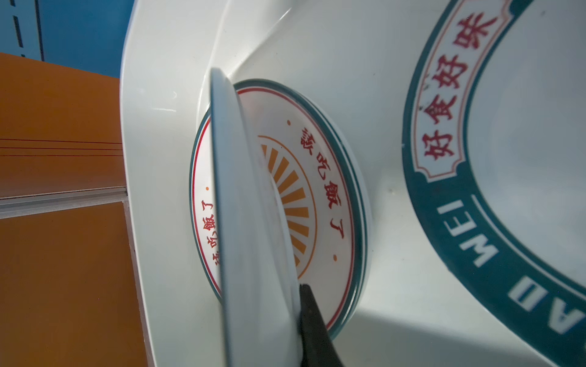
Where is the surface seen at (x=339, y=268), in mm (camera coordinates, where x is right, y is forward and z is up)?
(32, 124, -51)

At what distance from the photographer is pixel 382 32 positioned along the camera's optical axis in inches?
4.56

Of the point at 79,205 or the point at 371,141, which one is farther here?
the point at 79,205

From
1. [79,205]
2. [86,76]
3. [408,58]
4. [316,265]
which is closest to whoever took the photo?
[408,58]

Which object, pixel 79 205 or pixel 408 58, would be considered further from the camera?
pixel 79 205

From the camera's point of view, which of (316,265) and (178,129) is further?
(178,129)

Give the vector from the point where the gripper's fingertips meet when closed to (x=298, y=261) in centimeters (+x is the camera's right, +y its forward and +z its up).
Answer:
(1.1, 6.2, -0.9)

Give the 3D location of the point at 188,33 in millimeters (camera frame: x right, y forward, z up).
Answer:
(-82, 172, 112)

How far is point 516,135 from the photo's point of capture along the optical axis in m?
0.09

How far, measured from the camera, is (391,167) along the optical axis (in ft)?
0.41

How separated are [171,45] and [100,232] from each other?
721 millimetres

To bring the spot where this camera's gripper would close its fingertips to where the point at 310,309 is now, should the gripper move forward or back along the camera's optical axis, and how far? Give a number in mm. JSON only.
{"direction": "back", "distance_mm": 19}

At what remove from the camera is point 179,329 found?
21.7cm

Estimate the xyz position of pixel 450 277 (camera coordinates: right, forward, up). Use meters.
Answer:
(0.087, 0.110, -0.050)

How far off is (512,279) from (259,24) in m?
0.20

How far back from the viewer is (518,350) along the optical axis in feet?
0.31

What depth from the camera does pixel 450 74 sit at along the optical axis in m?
0.09

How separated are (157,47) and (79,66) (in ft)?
0.33

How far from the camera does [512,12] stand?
81mm

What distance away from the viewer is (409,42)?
0.359 ft

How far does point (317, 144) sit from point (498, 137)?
0.08 metres

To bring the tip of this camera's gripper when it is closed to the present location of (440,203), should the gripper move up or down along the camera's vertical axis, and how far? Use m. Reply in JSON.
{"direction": "up", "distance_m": 0.039}

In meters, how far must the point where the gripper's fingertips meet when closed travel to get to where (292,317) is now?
0.02

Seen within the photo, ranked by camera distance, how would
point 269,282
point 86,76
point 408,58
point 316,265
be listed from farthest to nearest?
point 86,76
point 316,265
point 408,58
point 269,282

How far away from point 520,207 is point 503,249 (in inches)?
0.74

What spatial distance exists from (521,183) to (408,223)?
0.162 ft

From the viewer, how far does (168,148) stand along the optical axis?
241 mm
